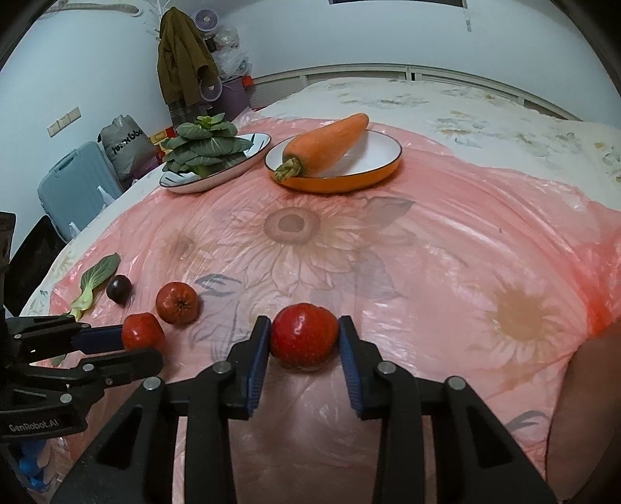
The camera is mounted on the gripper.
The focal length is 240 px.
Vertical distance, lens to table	0.125 metres
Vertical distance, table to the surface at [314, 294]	0.000 metres
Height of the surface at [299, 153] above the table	0.033 metres
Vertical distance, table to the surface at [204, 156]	0.037 metres
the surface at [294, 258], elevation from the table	0.000 metres
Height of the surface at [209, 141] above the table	0.049 metres
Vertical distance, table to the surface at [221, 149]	0.034 metres
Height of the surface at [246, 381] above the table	0.047 metres
